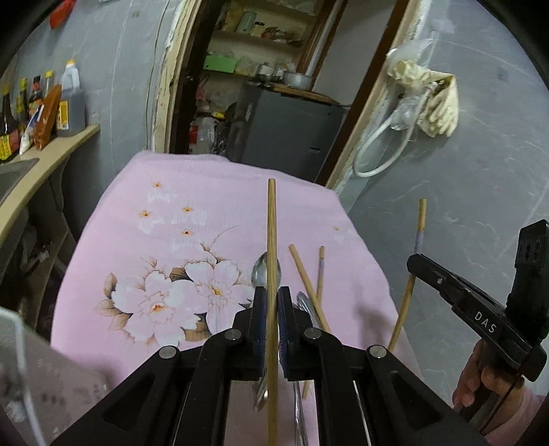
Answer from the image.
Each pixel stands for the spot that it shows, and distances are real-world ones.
the spot at 396,246 / the spot at 430,341 distance:
14.3 inches
the spot at 178,91 / the spot at 354,113 distance:
25.8 inches
the spot at 290,119 / the spot at 186,183 distance:
32.0 inches
depth to the spot at 178,91:
20.6 inches
the spot at 354,113 vs the spot at 351,192 nearer camera:
the spot at 354,113
farther object (the spot at 396,246 | the spot at 430,341):
the spot at 396,246
the spot at 186,183 depth value:
13.1 inches
distance from camera to the spot at 290,119:
36.4 inches
